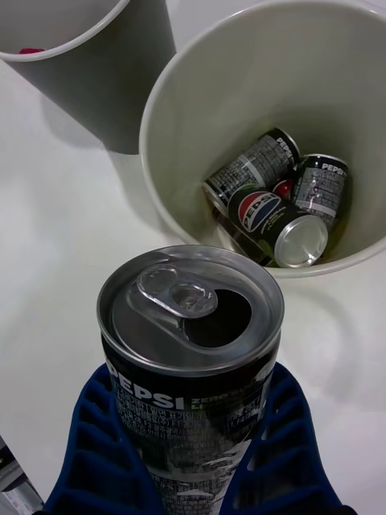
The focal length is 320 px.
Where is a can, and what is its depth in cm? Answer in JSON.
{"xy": [287, 235], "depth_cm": 25.0}
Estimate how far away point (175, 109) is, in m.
0.266
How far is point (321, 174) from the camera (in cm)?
30.8
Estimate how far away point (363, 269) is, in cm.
39.9
